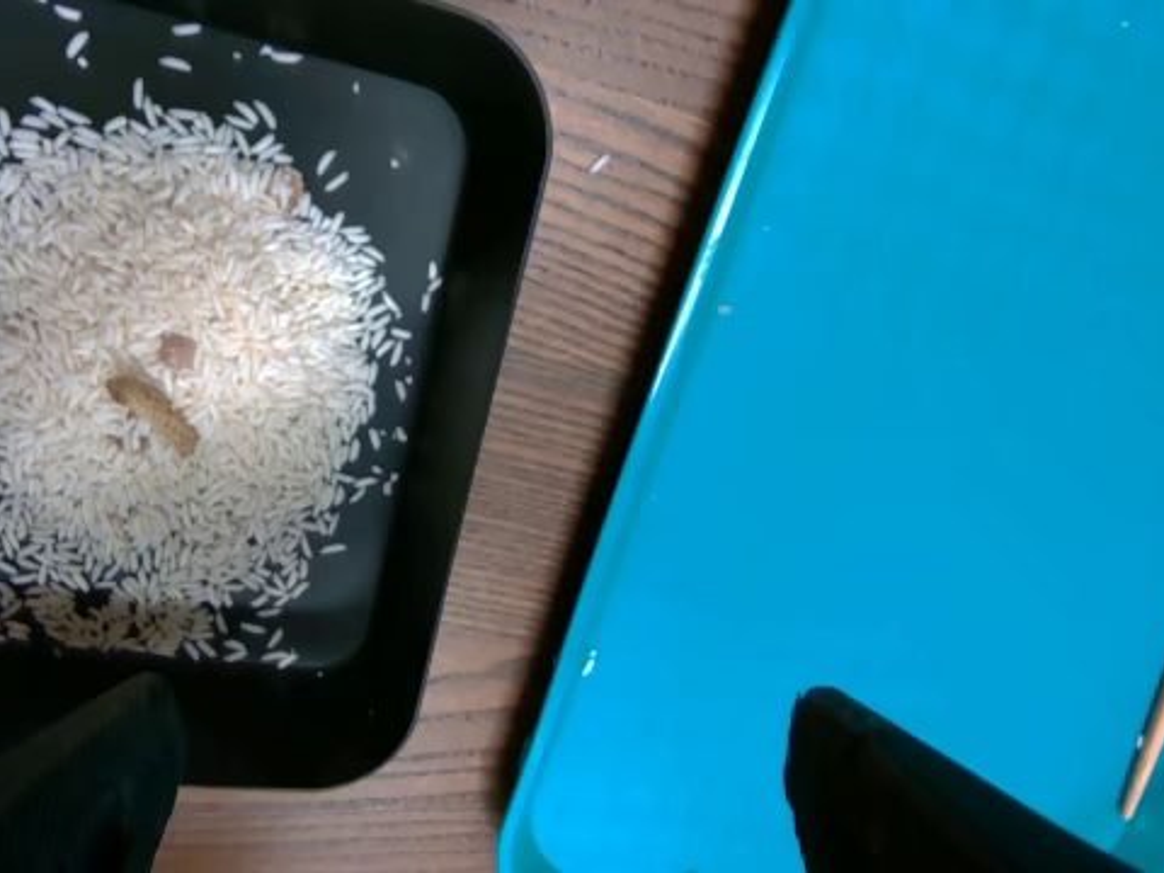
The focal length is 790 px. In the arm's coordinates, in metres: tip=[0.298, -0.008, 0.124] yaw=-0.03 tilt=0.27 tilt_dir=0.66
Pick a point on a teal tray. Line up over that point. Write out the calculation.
Teal tray: pixel (951, 413)
Spot straight below the gripper: (385, 429)
Gap right in the image ≈ 0.186 m
Gap up in the image ≈ -0.005 m (as if seen from straight overhead; perspective puts the point's pixel above the landing spot)
Image right, in the arm's axes = (cos(yaw), sin(yaw)) = (cos(-0.03), sin(-0.03)) = (1.000, -0.030)
Image up, in the arm's axes = (-sin(yaw), cos(yaw)) = (0.030, 1.000)
Move = gap right × image right + gap up × image up = 0.186 × (1.000, -0.030) + (-0.005) × (0.030, 1.000) = (0.186, -0.011) m
Target = tip + move = (0.298, -0.008) + (0.186, -0.011) = (0.484, -0.019) m
Length of the move = √(0.186² + (-0.011)²) = 0.186 m
Already lined up (within 0.02 m)? 0.186 ≥ 0.02, so no
